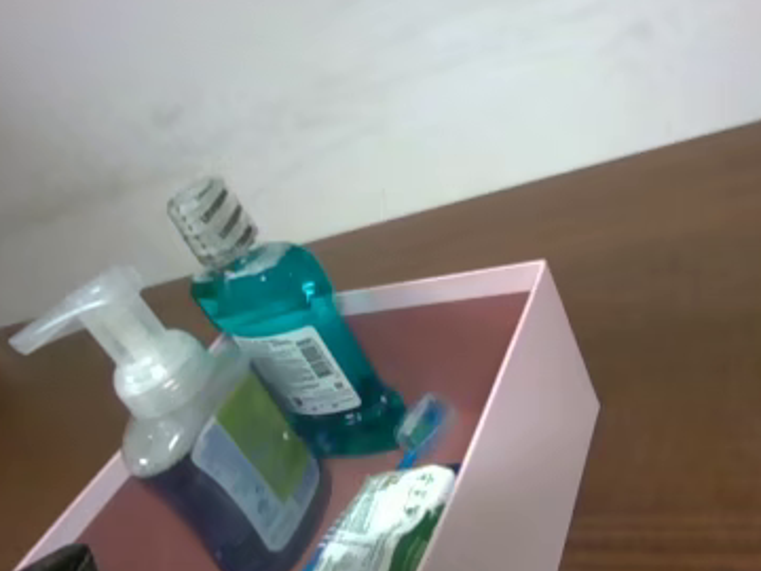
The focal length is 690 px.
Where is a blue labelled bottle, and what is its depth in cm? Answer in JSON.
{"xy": [261, 286], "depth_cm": 33.4}
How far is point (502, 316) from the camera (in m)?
0.33
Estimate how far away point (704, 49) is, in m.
0.53
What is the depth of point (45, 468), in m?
0.56
